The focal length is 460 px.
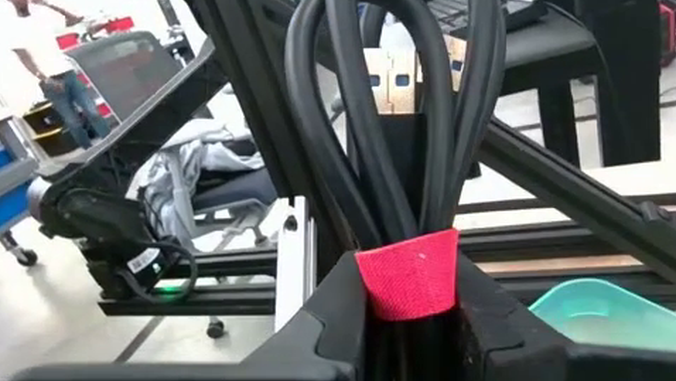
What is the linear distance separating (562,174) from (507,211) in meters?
0.14

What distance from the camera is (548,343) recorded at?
0.06 meters

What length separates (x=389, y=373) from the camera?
0.09 meters

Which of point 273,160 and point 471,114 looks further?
point 273,160

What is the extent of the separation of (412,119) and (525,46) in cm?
57.8

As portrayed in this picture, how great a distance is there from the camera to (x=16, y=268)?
114.84 inches

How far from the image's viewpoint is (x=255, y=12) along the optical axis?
0.25m

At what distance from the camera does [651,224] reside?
9.53 inches

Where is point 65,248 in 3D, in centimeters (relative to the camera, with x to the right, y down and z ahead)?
(-178.5, 38.0, 296.3)

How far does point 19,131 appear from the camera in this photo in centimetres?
247.1

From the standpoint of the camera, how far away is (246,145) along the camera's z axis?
1.65 meters

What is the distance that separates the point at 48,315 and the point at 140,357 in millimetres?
859

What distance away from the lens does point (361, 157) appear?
0.09 metres

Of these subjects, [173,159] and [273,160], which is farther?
[173,159]

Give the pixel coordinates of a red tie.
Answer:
[408,276]

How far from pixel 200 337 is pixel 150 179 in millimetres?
631

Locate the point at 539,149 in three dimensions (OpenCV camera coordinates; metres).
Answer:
(0.112, -0.023, 0.252)

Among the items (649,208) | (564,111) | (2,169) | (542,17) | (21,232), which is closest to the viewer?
(649,208)
